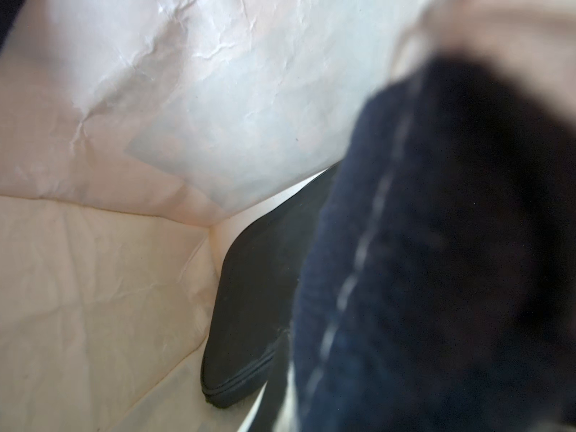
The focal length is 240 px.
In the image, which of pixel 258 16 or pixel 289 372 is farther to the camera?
pixel 258 16

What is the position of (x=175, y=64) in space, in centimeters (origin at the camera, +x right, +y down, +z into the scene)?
(-6.6, -8.3, 14.1)

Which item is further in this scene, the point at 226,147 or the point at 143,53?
the point at 226,147

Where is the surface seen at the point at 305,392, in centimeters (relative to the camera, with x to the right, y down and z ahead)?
(0.5, 4.5, 6.7)

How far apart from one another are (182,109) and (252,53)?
61mm

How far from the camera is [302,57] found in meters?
0.162

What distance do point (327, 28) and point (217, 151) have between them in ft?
0.412

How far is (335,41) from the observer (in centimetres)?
15.8

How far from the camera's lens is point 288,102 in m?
0.188

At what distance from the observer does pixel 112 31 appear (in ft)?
0.364

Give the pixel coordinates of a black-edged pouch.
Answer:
(251, 299)

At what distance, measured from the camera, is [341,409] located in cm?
9.4

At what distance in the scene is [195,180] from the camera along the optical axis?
252 mm

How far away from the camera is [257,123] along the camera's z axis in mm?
198

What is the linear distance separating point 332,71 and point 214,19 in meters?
0.085

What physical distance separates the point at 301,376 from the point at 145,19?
0.542ft

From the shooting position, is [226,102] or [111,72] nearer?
[111,72]

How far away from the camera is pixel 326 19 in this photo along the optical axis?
5.81 inches
